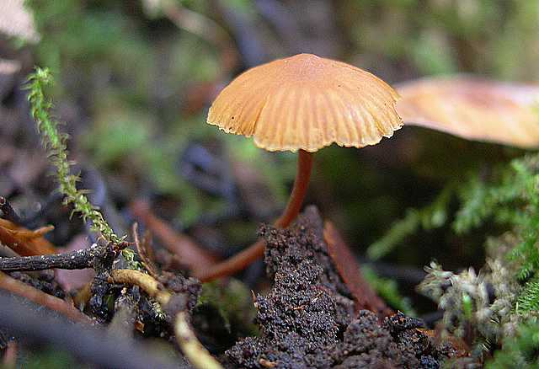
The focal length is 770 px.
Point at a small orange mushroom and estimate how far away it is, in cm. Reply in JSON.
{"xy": [302, 121], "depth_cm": 7.1}
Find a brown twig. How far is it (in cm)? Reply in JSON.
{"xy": [352, 273], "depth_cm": 8.5}
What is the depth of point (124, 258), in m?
0.074
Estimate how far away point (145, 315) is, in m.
0.072
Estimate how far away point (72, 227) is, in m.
0.091
